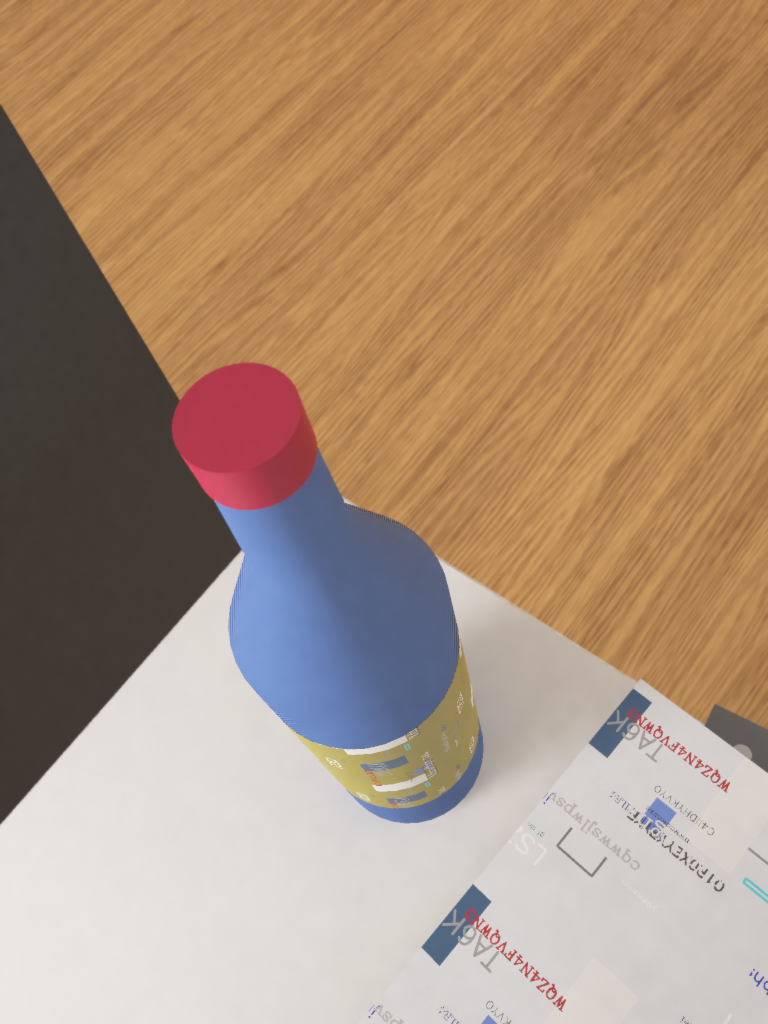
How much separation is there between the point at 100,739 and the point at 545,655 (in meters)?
0.25

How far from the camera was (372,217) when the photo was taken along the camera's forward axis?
1835 mm

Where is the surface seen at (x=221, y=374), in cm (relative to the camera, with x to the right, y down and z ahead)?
(-3.8, -3.2, 20.9)

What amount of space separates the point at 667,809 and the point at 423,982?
135 millimetres

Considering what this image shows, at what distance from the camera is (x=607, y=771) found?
429 mm

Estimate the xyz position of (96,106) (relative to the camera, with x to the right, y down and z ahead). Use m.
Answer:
(-0.688, -0.971, 2.156)

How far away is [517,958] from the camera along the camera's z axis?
398mm

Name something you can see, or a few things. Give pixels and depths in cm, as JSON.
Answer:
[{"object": "bottle", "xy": [333, 604], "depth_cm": 25.5}]

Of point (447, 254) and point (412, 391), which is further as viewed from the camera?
point (447, 254)

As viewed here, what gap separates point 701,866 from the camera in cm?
40.4

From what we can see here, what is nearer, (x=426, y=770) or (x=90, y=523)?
(x=426, y=770)

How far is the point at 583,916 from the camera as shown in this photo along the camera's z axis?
40.1 cm

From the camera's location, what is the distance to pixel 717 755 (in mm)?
425

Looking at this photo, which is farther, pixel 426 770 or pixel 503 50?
pixel 503 50

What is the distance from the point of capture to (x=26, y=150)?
463mm

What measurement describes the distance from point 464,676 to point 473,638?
139mm

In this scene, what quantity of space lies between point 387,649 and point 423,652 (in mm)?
16

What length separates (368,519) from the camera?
0.27 meters
